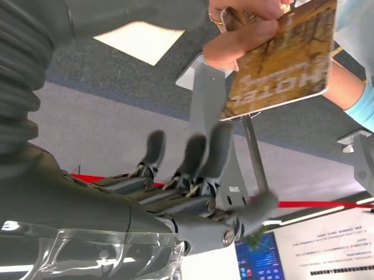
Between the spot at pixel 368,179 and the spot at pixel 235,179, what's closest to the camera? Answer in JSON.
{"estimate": "spot at pixel 235,179"}
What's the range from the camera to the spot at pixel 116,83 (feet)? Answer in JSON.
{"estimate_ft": 5.8}
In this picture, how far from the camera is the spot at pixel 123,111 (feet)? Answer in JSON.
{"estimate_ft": 6.8}
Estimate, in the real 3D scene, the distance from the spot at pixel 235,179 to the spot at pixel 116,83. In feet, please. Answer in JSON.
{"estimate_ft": 3.4}
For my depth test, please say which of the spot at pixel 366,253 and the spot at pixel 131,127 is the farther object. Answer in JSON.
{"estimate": "spot at pixel 366,253"}
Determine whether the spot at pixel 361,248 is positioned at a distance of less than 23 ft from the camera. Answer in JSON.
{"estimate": true}
